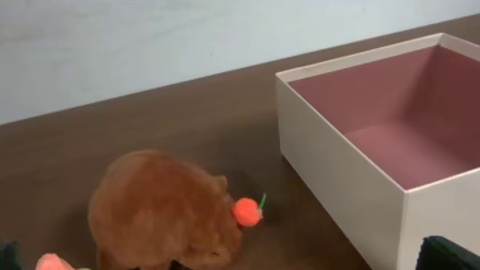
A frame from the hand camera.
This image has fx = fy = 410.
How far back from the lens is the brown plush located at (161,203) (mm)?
283
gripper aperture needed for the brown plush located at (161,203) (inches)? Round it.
4
